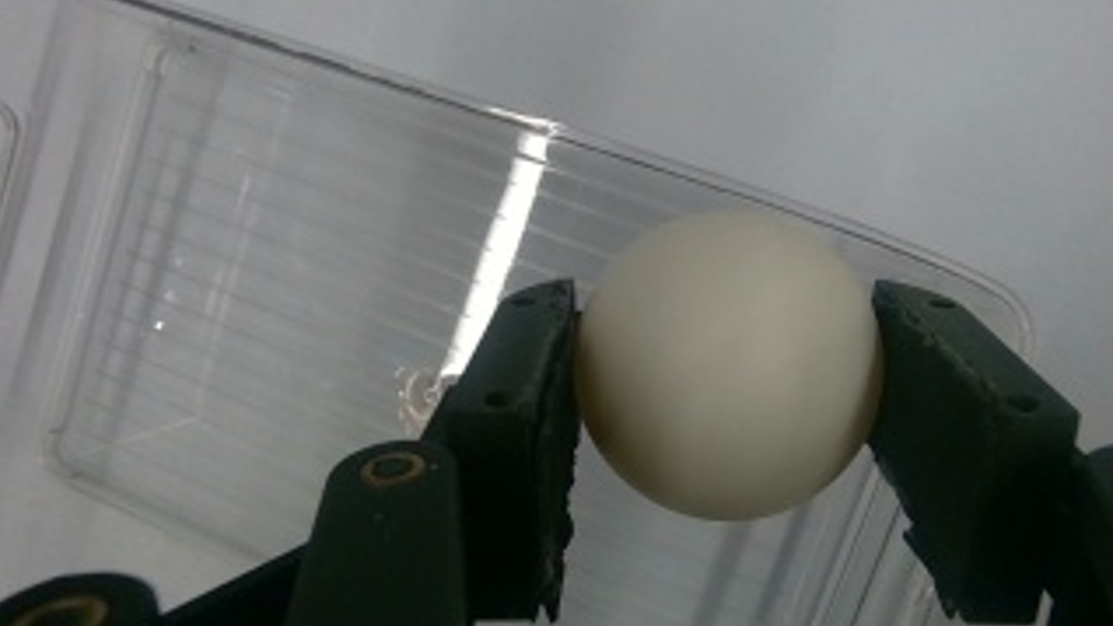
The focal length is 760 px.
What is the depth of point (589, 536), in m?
0.228
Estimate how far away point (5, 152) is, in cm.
26.2
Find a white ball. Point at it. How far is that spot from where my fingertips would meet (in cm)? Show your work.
Where the fingertips would meet: at (723, 344), depth ≈ 11.4 cm
White ball: at (726, 351), depth ≈ 7.9 cm
Forward = object depth - fingertip depth = 7.9 - 11.4 = -3.5 cm
Right of the fingertips ≈ -0.3 cm
Down from the fingertips ≈ -0.2 cm
Straight-line distance = sqrt(forward^2 + right^2 + down^2) = sqrt((-3.5)^2 + (-0.3)^2 + (-0.2)^2) = 3.5 cm
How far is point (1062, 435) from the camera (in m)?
0.063
